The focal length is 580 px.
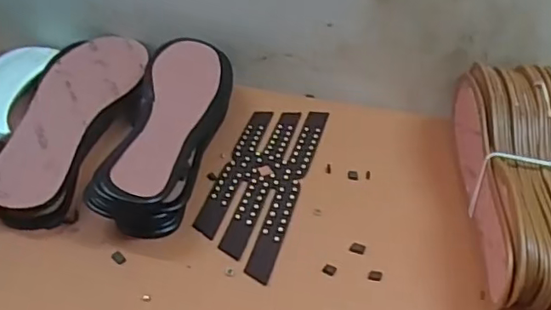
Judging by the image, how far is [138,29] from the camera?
1.878ft

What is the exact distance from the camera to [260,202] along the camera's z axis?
1.520ft

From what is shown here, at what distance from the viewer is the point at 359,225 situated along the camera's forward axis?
46.3 cm

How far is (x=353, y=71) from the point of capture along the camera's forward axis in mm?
581

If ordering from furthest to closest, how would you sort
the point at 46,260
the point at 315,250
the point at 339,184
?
the point at 339,184
the point at 315,250
the point at 46,260

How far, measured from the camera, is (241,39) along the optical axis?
22.88 inches

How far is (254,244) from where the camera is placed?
43.1 centimetres

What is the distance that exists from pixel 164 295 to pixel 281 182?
0.468 ft

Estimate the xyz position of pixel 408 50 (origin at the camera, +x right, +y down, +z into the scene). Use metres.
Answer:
(0.131, -0.102, 0.567)

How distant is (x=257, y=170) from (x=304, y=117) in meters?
0.097

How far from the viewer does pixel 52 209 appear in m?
0.429

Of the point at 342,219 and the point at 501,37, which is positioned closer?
the point at 342,219

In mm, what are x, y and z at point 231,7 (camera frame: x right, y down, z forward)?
(-43, -146, 570)

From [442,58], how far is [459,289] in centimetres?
24.4

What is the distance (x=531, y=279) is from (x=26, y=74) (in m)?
0.451

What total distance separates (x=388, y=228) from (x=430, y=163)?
0.327 ft

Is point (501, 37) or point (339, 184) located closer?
point (339, 184)

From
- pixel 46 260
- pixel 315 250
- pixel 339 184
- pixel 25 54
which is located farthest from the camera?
pixel 25 54

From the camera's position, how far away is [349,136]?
547mm

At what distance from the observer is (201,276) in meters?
0.403

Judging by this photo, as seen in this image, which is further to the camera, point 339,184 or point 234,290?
point 339,184

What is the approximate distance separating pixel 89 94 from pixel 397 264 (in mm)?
296

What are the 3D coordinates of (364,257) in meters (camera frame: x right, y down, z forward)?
(0.068, 0.078, 0.439)
